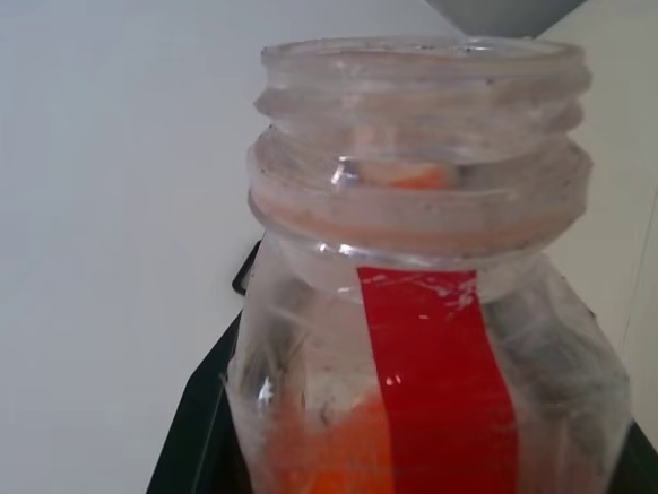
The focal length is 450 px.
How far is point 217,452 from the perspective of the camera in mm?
62

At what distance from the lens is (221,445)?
0.208 ft

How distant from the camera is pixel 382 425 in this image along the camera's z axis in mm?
69

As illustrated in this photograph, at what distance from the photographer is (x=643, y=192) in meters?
0.315

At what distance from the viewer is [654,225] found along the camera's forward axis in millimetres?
294
